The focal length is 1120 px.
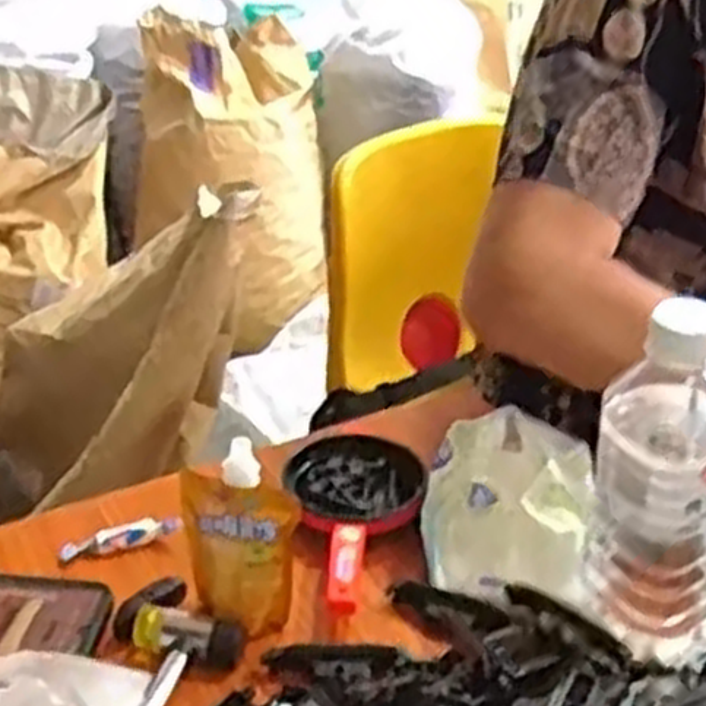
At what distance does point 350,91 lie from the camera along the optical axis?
218.9 centimetres

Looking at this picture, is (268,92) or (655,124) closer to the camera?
(655,124)

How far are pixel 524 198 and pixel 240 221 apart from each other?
673 millimetres

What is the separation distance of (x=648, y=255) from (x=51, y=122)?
1.660m

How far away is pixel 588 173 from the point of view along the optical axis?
719mm

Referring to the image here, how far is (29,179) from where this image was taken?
2110 millimetres

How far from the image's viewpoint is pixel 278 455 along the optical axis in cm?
80.3

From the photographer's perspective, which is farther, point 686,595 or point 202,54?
point 202,54

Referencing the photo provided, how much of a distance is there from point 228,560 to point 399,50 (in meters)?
1.702

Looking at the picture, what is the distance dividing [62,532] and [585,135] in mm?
435

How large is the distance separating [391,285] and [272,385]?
610 mm

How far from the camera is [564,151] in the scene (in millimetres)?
715

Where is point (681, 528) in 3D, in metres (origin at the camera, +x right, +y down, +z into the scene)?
(0.163, 0.087, 0.573)

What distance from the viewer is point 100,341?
5.195ft

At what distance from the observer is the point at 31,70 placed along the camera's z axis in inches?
88.73

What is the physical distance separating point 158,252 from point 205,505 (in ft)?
3.011

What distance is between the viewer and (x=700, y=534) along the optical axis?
586mm

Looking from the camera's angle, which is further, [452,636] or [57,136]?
[57,136]

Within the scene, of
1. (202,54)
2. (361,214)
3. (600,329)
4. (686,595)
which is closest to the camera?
(686,595)

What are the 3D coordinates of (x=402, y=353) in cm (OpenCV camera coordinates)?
(5.6, -0.1, 127.6)

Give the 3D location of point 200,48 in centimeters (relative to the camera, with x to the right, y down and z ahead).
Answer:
(-29.2, -58.5, 211.0)

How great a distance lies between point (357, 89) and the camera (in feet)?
7.203

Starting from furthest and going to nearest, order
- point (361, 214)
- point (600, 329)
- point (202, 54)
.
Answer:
point (202, 54) > point (361, 214) > point (600, 329)
